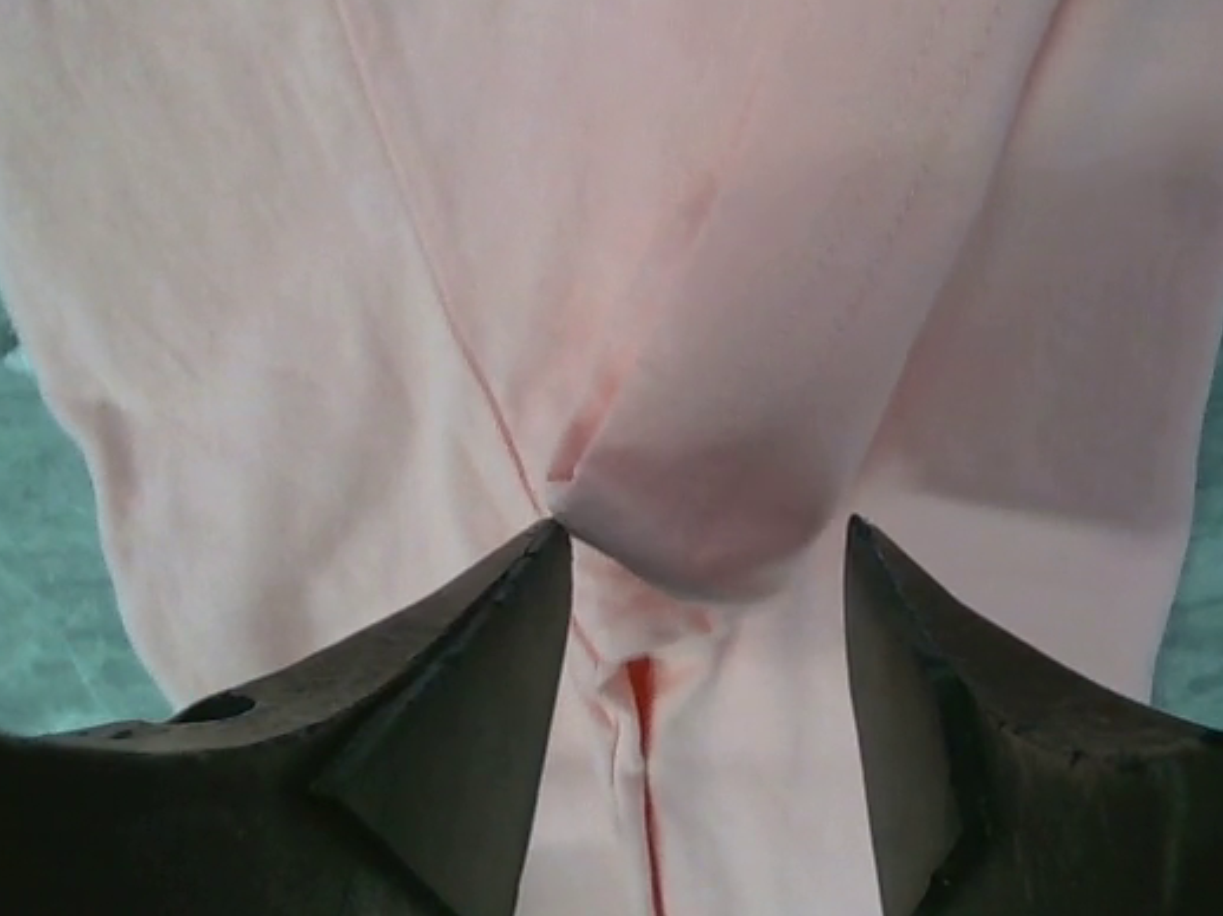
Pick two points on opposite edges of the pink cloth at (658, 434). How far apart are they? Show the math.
Actual size ~ 22.5 cm
Opposite edges: (72, 434), (1198, 434)
Apparent size = 1198 - 72 = 1126 px
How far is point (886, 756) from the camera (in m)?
0.105
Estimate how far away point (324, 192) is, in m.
0.171
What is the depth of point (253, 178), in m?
0.173
